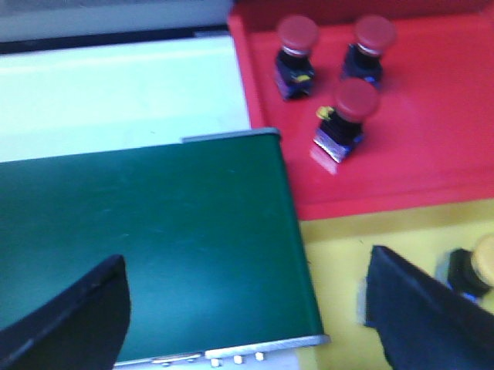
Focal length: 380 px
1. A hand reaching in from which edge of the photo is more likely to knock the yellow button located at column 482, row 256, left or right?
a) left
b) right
b
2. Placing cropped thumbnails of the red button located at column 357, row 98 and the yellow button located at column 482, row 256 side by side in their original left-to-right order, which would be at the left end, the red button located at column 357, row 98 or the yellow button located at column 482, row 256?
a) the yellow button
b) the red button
b
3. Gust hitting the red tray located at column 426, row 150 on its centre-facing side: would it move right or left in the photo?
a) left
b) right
b
